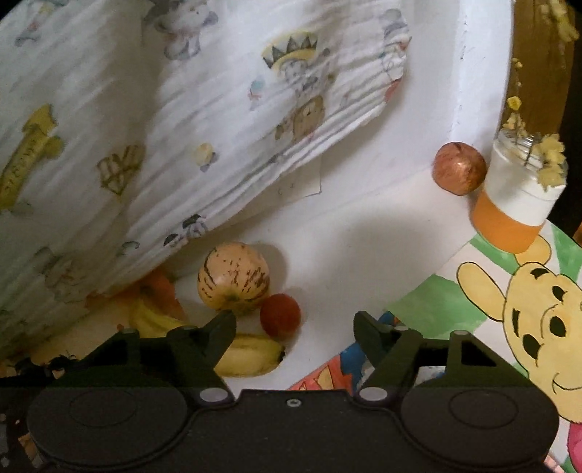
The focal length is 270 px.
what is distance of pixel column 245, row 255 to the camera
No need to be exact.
roughly 0.18m
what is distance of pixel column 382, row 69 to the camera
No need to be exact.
roughly 0.17m
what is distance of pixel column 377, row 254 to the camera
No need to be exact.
roughly 0.23m
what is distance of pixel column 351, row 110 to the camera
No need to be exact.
roughly 0.18m
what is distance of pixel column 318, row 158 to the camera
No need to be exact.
roughly 0.23m
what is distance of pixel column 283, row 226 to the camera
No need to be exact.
roughly 0.25m
